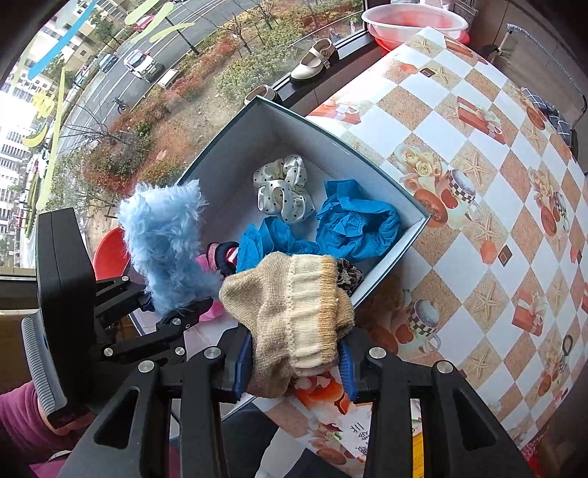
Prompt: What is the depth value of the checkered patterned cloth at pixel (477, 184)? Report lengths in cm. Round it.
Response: 22

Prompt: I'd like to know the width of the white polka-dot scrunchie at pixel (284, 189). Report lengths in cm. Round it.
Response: 6

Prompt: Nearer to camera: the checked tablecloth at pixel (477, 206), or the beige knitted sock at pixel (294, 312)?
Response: beige knitted sock

